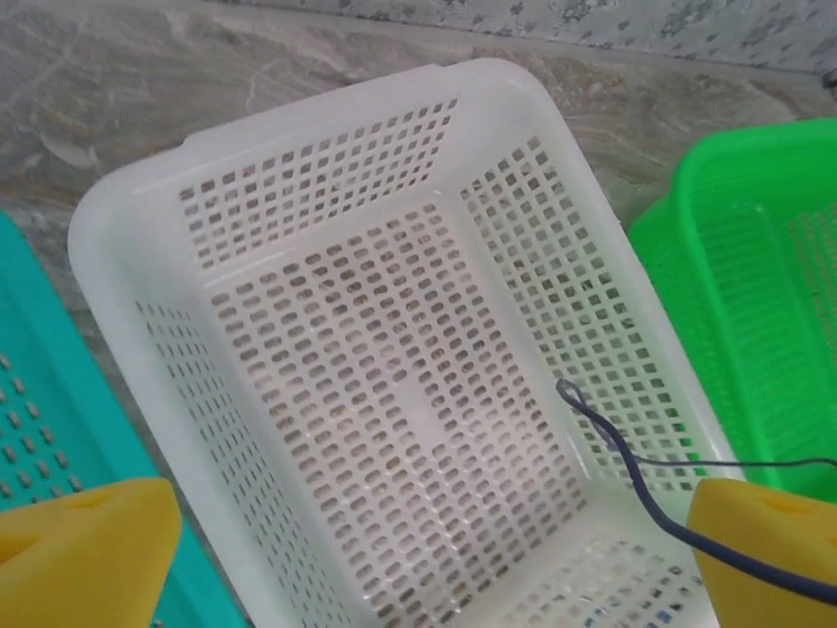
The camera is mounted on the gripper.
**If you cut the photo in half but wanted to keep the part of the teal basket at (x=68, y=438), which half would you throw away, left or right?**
right

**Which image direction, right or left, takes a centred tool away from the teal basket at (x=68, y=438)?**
right

